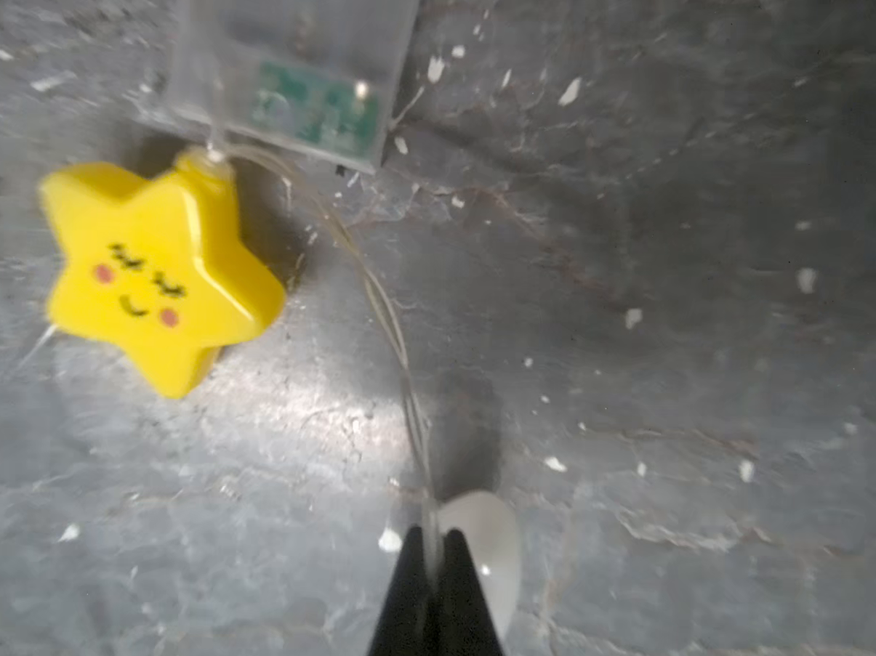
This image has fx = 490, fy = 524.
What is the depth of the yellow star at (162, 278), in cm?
11.8
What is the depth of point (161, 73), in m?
0.128
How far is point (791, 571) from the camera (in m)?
0.156
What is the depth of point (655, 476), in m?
0.150
